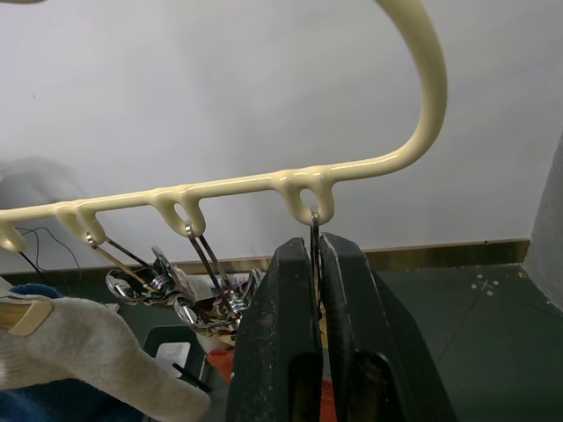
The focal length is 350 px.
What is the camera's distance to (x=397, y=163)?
0.341 feet

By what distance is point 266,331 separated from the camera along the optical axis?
0.064 metres

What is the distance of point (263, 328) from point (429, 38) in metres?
0.073

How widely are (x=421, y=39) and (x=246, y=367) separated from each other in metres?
0.079

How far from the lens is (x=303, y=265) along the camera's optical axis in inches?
3.15

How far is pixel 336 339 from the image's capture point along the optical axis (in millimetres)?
68

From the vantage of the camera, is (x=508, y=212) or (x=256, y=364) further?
(x=508, y=212)

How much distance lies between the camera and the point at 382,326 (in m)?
0.064

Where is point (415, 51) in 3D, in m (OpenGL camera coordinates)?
(0.031, 0.038, -0.079)

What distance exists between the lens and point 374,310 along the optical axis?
6.7 centimetres

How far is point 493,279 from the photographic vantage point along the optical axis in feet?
3.163

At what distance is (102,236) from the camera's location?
0.484 feet

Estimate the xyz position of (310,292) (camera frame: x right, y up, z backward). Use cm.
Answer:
(0.6, -1.7, -7.2)

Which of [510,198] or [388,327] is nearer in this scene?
[388,327]

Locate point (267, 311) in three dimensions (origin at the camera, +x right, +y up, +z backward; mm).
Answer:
(-3, -20, -69)

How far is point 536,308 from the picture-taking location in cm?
87.6

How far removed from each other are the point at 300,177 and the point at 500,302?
1015 millimetres

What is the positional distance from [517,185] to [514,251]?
9.09 inches

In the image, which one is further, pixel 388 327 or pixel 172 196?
pixel 172 196

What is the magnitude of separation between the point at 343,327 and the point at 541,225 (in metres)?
1.035

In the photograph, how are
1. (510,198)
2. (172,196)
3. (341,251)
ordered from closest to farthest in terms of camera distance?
(341,251), (172,196), (510,198)

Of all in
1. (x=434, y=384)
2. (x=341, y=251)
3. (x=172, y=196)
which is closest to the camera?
(x=434, y=384)

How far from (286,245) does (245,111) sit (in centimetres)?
76.5
